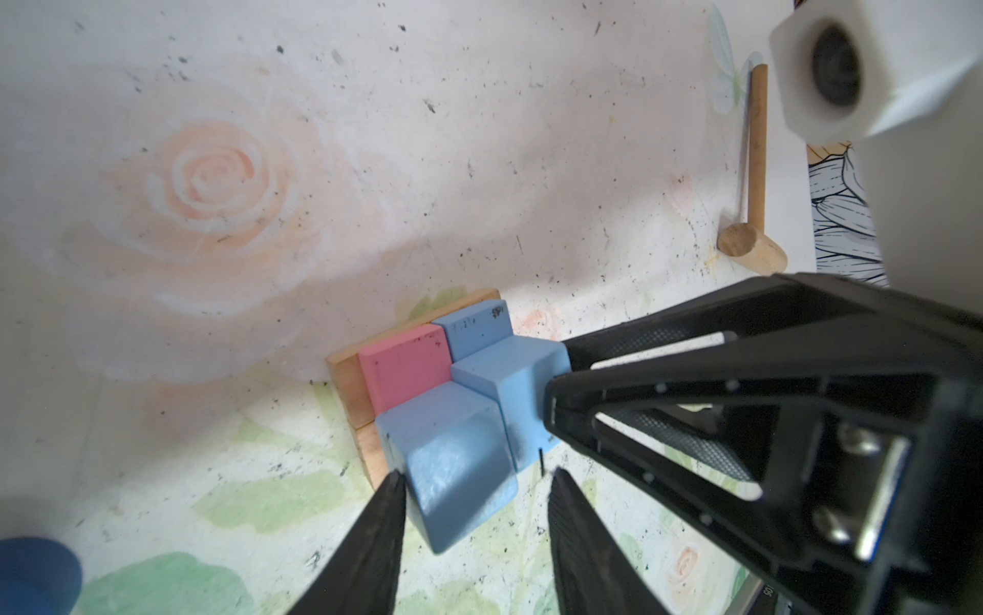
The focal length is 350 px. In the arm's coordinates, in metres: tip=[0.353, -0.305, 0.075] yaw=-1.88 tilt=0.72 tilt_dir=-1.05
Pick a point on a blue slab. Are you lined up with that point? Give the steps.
Blue slab: at (442, 434)
Spot straight below the gripper: (471, 491)
Offset right in the image: about -0.008 m
Offset up in the image: about 0.016 m
Image right, in the arm's axes = (cos(yaw), sin(yaw)) = (cos(-1.88), sin(-1.88)) = (-0.304, -0.953)
Image up, in the arm's axes = (-sin(yaw), cos(yaw)) = (0.953, -0.304)
Move = offset right * image right + offset up * image up = -0.008 * (-0.304, -0.953) + 0.016 * (0.953, -0.304) = (0.018, 0.003) m
Target = tip + move = (0.353, -0.305) + (0.018, 0.003) = (0.371, -0.302) m
Length of the move = sqrt(0.018^2 + 0.003^2) = 0.018 m
Lined up (within 0.02 m)? 0.018 < 0.02, so yes
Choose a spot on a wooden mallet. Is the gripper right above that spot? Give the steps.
Wooden mallet: at (745, 244)
Spot straight below the gripper: (471, 491)
Offset right in the image: about 0.272 m
Offset up in the image: about 0.095 m
Image right, in the arm's axes = (cos(yaw), sin(yaw)) = (cos(-1.88), sin(-1.88)) = (-0.304, -0.953)
Image up, in the arm's axes = (-sin(yaw), cos(yaw)) = (0.953, -0.304)
Move = offset right * image right + offset up * image up = 0.272 * (-0.304, -0.953) + 0.095 * (0.953, -0.304) = (0.008, -0.288) m
Target = tip + move = (0.353, -0.305) + (0.008, -0.288) = (0.361, -0.593) m
Length of the move = sqrt(0.008^2 + (-0.288)^2) = 0.288 m
Lined up (within 0.02 m)? 0.288 >= 0.02, so no
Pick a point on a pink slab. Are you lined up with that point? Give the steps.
Pink slab: at (404, 364)
Spot straight below the gripper: (471, 491)
Offset right in the image: about -0.010 m
Offset up in the image: about 0.030 m
Image right, in the arm's axes = (cos(yaw), sin(yaw)) = (cos(-1.88), sin(-1.88)) = (-0.304, -0.953)
Image up, in the arm's axes = (-sin(yaw), cos(yaw)) = (0.953, -0.304)
Move = offset right * image right + offset up * image up = -0.010 * (-0.304, -0.953) + 0.030 * (0.953, -0.304) = (0.032, 0.000) m
Target = tip + move = (0.353, -0.305) + (0.032, 0.000) = (0.385, -0.305) m
Length of the move = sqrt(0.032^2 + 0.000^2) = 0.032 m
Lined up (within 0.02 m)? 0.032 >= 0.02, so no
